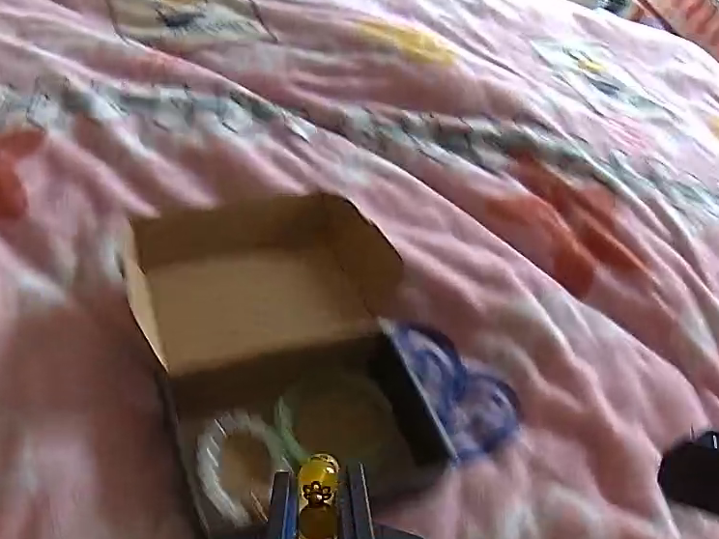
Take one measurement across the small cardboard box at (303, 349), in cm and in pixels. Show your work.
True span ≈ 14.6 cm
Edge pixels: (160, 388), (386, 328)
Span in the image = √((386 - 160)² + (388 - 328)²) = 234 px
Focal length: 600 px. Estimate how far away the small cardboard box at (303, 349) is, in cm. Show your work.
Distance from the camera = focal length · true span / span in the image = 600 · 14.6 / 234 = 37.4 cm
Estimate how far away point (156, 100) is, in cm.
51.7
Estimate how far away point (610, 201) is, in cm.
51.7
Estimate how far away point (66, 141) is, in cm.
47.2
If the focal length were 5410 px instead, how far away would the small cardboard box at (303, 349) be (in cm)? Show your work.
Distance from the camera = focal length · true span / span in the image = 5410 · 14.6 / 234 = 337.5 cm
